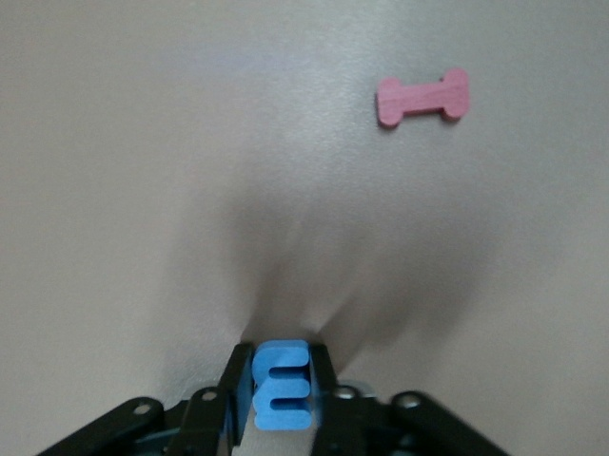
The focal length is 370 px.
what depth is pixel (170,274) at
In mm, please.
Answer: It's roughly 153 mm from the lens.
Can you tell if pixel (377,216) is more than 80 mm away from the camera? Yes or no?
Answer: Yes
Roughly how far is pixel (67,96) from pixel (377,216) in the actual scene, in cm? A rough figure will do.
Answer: Just about 13 cm.
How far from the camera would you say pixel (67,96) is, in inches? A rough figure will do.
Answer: Estimated at 6 in.
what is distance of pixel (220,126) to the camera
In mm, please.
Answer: 143 mm, roughly.
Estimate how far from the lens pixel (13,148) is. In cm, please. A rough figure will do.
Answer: I'd estimate 15 cm.
